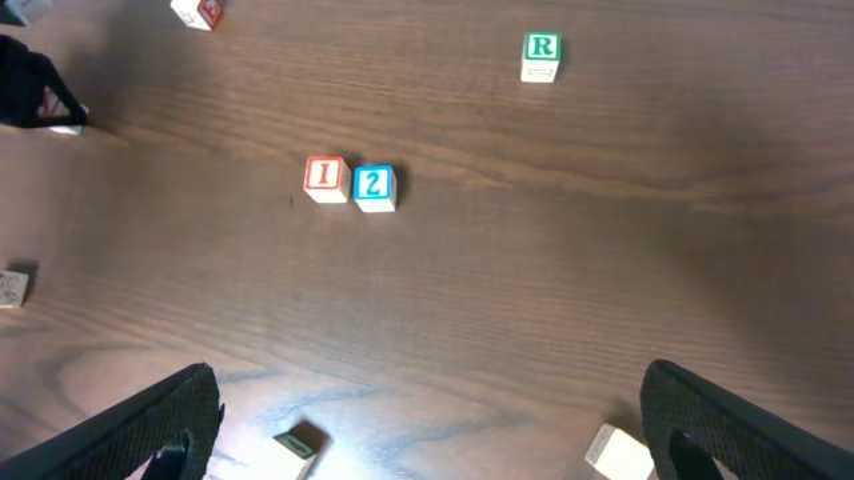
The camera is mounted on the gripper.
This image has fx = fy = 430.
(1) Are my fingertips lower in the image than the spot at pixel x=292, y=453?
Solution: no
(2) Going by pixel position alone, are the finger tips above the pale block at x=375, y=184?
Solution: no
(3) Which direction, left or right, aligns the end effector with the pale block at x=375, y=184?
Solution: left
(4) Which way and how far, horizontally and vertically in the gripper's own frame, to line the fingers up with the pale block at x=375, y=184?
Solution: 4.0 cm to the left, 3.5 cm down
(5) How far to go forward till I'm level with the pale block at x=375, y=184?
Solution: 26.5 cm
